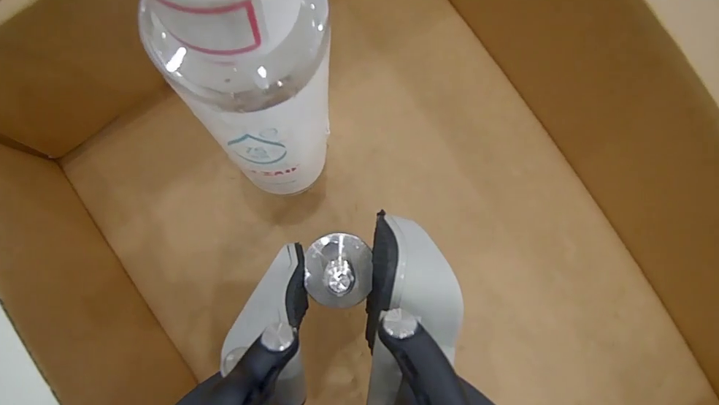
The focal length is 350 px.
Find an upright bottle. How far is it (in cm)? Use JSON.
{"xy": [247, 71], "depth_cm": 6.7}
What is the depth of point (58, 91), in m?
0.13
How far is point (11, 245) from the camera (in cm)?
10.6
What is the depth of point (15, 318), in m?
0.09
